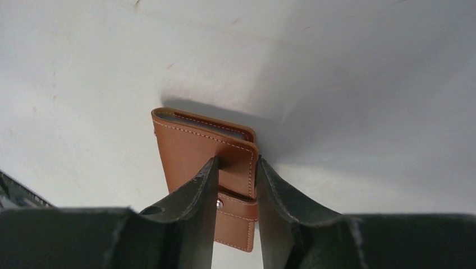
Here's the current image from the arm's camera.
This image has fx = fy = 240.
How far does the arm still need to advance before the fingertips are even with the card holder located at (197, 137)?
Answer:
~0.012 meters.
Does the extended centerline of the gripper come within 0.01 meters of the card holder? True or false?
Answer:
False.
